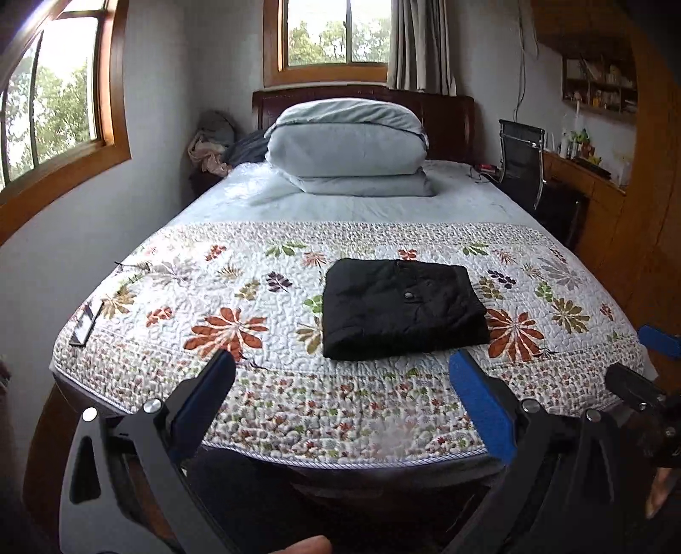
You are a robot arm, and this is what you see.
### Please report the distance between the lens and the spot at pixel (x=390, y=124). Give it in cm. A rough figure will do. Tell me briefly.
104 centimeters or so.

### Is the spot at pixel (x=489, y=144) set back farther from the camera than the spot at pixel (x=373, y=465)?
yes

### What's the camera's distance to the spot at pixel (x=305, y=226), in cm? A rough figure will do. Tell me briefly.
About 92 centimeters from the camera.

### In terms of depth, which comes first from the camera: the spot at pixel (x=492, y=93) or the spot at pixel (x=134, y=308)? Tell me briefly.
The spot at pixel (x=134, y=308), it seems.

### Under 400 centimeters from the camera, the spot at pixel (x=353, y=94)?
yes

